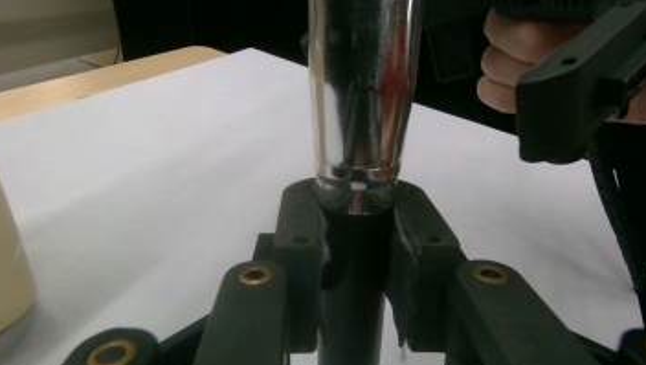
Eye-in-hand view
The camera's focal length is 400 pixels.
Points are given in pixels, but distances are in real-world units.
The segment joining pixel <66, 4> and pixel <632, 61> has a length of 174.6cm.
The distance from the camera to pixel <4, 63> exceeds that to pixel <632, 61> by 119.4cm.
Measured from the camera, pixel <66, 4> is 139.8cm away.
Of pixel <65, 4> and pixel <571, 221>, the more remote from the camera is pixel <65, 4>.
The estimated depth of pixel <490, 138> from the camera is 46.5cm.
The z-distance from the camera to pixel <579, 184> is 41.0cm.
